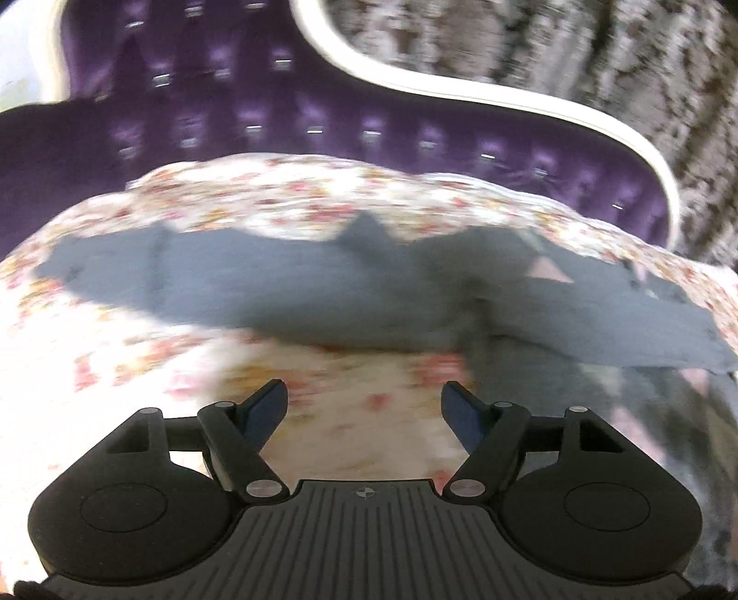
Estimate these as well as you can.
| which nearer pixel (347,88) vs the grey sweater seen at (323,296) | the grey sweater seen at (323,296) |
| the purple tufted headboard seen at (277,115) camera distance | 0.461 metres |
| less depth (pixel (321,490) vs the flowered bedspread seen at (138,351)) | pixel (321,490) |
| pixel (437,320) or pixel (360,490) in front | pixel (360,490) |
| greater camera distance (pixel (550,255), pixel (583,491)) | pixel (550,255) |
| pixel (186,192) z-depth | 0.356 metres |
